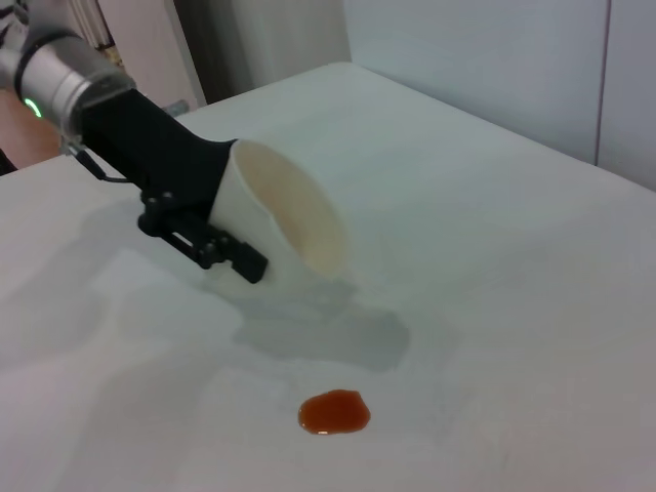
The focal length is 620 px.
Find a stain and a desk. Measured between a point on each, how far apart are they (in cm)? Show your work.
Stain: at (332, 412), depth ≈ 37.4 cm
Desk: at (533, 338), depth ≈ 40.0 cm
Difference in the image plane ≈ 13.5 cm
Depth difference = 40.0 - 37.4 = 2.6 cm
Total distance = sqrt(difference in the image plane^2 + depth difference^2) = sqrt(13.5^2 + 2.6^2) = 13.7 cm
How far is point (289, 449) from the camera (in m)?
0.357
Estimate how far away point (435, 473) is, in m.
0.332
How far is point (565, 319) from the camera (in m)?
0.409
